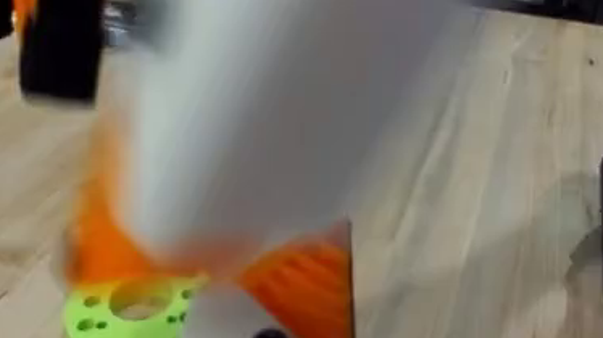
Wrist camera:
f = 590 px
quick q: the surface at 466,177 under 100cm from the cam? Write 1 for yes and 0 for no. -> 1
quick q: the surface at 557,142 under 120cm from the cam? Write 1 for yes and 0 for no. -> 1
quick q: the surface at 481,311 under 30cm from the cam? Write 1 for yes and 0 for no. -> 0
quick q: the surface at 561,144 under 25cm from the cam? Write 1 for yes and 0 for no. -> 0
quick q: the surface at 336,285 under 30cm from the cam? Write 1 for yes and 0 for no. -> 1
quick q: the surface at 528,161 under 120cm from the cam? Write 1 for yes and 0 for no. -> 1
